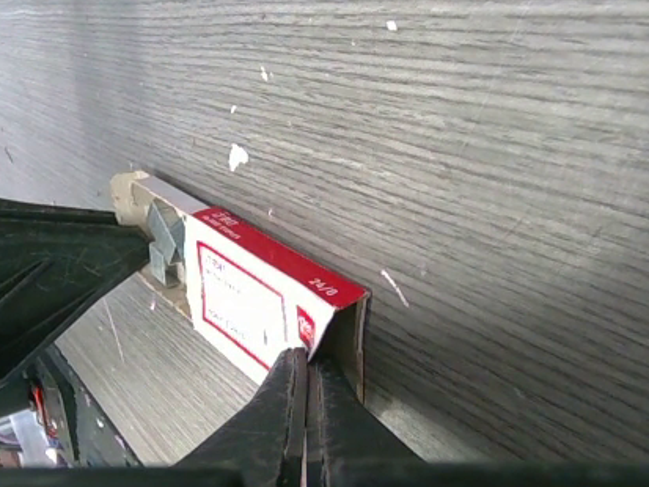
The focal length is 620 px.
What's the depth to the point at x=146, y=209, in inches? 8.4 inches
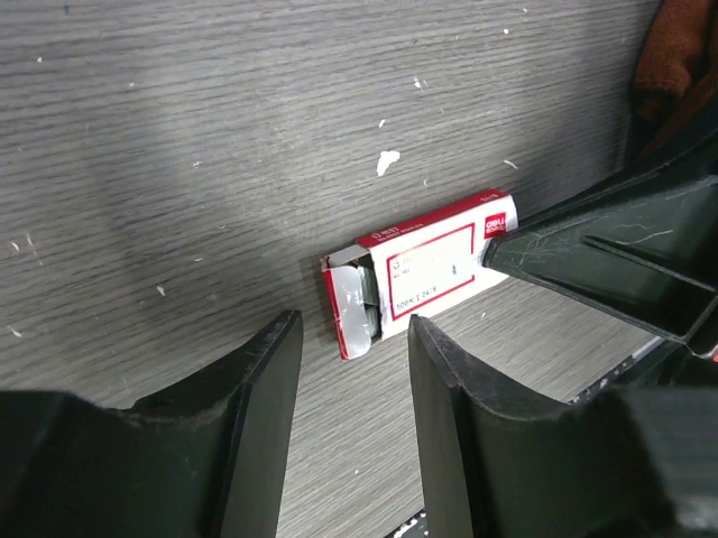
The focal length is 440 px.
What's the depth to the point at x=690, y=135, in inches? 6.5 inches
